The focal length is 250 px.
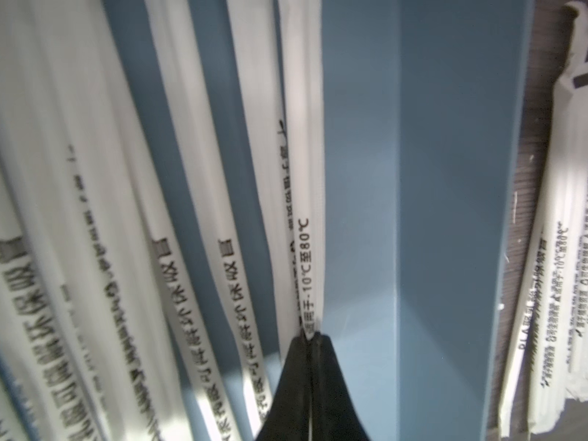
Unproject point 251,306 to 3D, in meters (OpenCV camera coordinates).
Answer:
(-0.016, 0.031, 0.096)

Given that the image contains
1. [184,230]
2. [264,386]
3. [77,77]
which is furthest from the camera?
[264,386]

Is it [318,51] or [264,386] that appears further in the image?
[264,386]

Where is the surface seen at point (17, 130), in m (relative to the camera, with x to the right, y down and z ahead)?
(-0.069, -0.021, 0.064)

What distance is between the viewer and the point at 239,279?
0.09 meters

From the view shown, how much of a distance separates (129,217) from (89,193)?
1.1 centimetres

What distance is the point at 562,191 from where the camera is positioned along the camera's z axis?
0.12 metres

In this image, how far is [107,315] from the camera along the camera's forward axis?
80 millimetres

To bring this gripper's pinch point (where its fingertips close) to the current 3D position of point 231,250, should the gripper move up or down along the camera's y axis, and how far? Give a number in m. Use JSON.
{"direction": "up", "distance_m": 0.038}

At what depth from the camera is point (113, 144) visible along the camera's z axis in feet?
0.23

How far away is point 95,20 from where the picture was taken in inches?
2.44

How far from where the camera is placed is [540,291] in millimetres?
138

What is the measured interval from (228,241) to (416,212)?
0.07 meters

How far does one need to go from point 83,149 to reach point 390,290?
121mm

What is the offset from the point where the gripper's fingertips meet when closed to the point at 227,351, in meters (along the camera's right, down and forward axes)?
(-0.031, 0.001, 0.004)

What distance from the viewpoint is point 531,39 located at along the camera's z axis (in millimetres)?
100

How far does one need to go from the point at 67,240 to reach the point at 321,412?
0.266 ft

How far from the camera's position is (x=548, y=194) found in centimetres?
11.9

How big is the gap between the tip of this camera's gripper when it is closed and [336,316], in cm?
2.1

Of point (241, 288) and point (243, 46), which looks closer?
point (243, 46)

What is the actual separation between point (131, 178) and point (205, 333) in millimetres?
57

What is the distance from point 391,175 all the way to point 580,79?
102 millimetres

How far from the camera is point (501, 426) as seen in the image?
0.16 m

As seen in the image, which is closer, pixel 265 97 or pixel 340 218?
pixel 265 97

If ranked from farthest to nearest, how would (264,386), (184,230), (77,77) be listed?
(264,386) > (184,230) > (77,77)

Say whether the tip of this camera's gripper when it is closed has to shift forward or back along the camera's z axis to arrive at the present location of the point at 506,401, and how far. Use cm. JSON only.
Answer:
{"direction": "forward", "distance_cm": 6.0}

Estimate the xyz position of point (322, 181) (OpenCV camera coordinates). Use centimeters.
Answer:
(1.0, -1.3, 8.8)
